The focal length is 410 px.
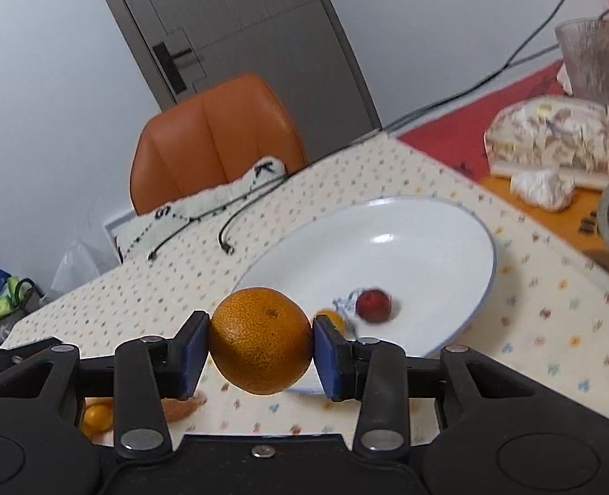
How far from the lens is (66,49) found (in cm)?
139.0

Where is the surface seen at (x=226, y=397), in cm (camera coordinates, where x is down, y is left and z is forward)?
(11.3, 5.6, 29.0)

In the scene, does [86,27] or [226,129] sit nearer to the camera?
[226,129]

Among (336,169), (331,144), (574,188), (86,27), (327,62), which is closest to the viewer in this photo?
(574,188)

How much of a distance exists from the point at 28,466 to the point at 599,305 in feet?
0.93

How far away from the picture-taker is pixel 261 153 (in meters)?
0.93

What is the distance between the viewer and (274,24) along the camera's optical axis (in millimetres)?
1584

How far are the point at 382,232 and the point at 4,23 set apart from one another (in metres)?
1.90

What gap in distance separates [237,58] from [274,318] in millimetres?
1715

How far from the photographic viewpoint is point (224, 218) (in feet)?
1.96

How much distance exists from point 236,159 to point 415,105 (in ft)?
2.65

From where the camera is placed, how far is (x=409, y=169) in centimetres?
48.5

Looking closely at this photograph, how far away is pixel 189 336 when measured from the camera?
0.11 metres

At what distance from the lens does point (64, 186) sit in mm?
1622

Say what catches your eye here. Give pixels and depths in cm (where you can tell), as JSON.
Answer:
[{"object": "small orange fruit", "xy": [333, 319]}, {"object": "small yellow fruit", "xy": [98, 416], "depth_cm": 29.1}, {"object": "white plate", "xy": [416, 235], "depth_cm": 33.2}, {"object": "red fruit", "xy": [373, 304], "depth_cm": 28.3}, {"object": "wrapped packet", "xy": [548, 141], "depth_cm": 31.8}]

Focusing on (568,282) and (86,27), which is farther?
(86,27)

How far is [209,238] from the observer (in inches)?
22.02

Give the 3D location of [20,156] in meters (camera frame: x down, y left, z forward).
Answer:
(-0.402, 1.284, 1.506)
